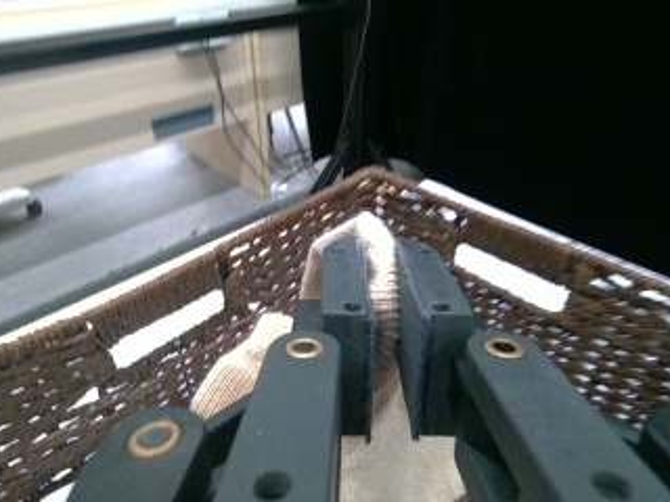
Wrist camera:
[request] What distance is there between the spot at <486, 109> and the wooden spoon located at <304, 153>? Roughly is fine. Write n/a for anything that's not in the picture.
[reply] n/a
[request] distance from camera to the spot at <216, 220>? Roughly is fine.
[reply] Roughly 1.7 m
